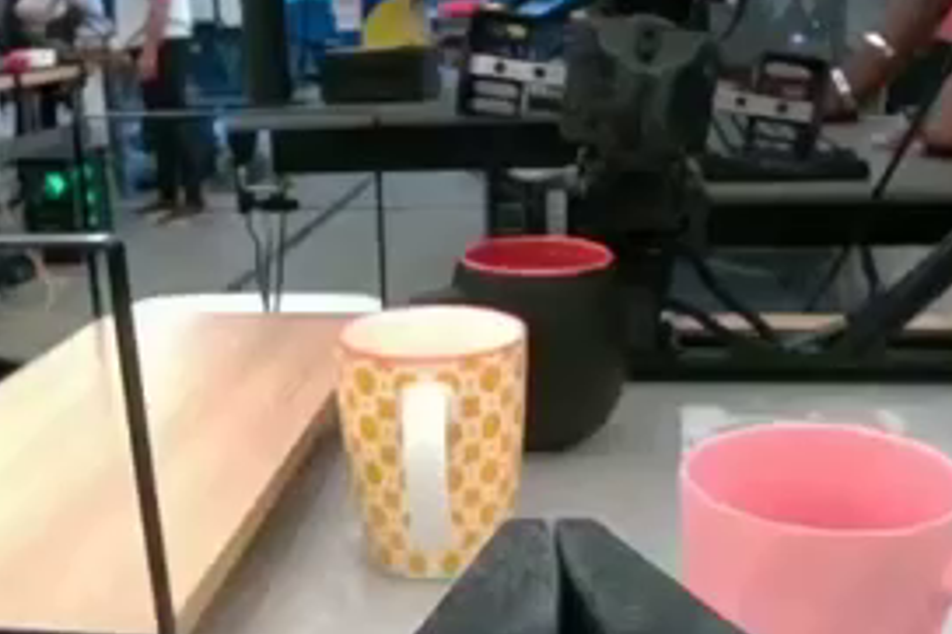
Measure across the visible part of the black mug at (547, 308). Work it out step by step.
True span ≈ 11.7 cm
Edge pixels: (510, 238), (604, 418)
Span in the image = √((604 - 510)² + (418 - 238)²) = 203 px
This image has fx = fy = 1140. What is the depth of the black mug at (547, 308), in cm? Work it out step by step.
Distance = focal length × true span / span in the image = 1140 × 11.7 / 203 = 65.7 cm
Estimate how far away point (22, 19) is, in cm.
426.6
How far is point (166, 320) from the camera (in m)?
0.756
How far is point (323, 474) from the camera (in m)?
0.620
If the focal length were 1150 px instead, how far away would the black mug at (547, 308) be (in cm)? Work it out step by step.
Distance = focal length × true span / span in the image = 1150 × 11.7 / 203 = 66.3 cm
